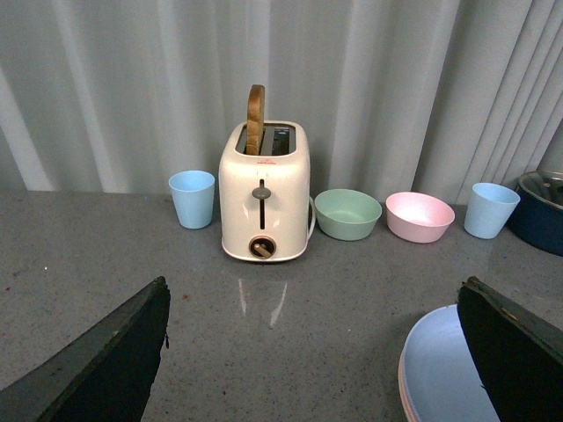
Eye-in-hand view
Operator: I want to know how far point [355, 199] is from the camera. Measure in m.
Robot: Point [355, 199] sits about 0.677 m away.
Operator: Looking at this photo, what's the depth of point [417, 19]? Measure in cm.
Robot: That's 54.6 cm.
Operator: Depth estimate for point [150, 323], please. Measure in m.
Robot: I'd estimate 0.086 m.
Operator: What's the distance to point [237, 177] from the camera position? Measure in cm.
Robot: Close to 46.1 cm.
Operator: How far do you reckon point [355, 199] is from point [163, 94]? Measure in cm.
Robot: Close to 40.0 cm.
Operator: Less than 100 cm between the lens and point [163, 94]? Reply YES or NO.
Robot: YES
